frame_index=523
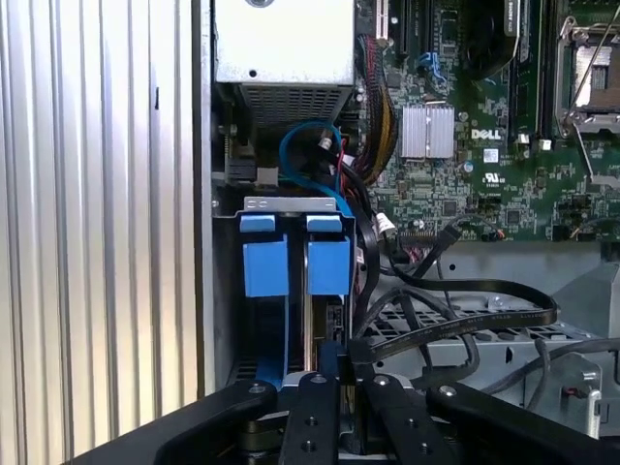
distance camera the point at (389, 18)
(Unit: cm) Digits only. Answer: 30.9
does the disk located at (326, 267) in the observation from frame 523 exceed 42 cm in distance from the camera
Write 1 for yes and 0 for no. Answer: 0
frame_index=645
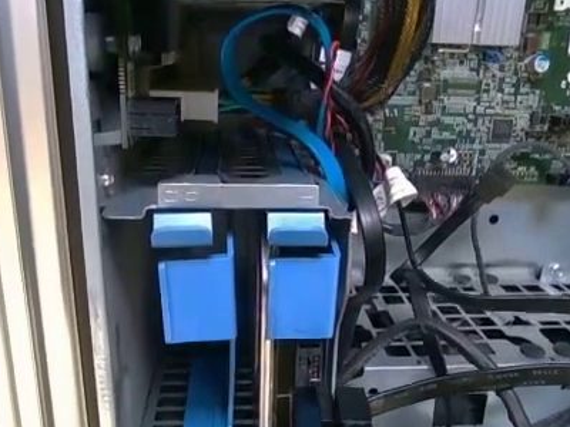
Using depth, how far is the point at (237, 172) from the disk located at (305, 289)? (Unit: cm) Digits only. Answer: 4.2
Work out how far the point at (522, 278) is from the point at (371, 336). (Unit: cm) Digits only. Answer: 12.6
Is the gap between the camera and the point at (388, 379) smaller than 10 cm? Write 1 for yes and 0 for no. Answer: 0
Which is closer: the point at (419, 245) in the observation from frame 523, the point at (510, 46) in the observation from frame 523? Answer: point at (510, 46) in the observation from frame 523
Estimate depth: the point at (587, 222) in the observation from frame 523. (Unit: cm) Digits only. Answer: 32.5
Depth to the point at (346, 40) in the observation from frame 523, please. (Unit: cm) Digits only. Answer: 17.1
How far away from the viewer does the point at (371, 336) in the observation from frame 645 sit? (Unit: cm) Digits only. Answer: 26.5
